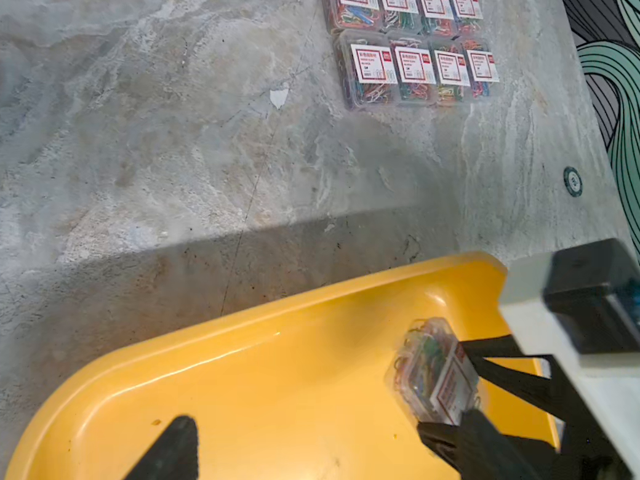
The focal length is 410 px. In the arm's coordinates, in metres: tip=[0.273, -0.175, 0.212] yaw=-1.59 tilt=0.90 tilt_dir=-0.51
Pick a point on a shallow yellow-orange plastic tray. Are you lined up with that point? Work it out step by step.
Shallow yellow-orange plastic tray: at (320, 474)
Where the gripper would land if lowered vertically: (168, 365)
Offset right in the image ≈ 0.111 m
Offset up in the image ≈ -0.072 m
Image right, in the arm's axes = (cos(yaw), sin(yaw)) = (cos(-1.59), sin(-1.59)) = (-0.019, -1.000)
Image up, in the arm's axes = (-sin(yaw), cos(yaw)) = (1.000, -0.019)
Move = offset right * image right + offset up * image up = 0.111 * (-0.019, -1.000) + (-0.072) * (1.000, -0.019) = (-0.074, -0.110) m
Goal = tip + move = (0.273, -0.175) + (-0.074, -0.110) = (0.199, -0.285) m
Distance to move = sqrt((-0.074)^2 + (-0.110)^2) = 0.133 m
Lined up (within 0.02 m)? 0.133 >= 0.02, so no
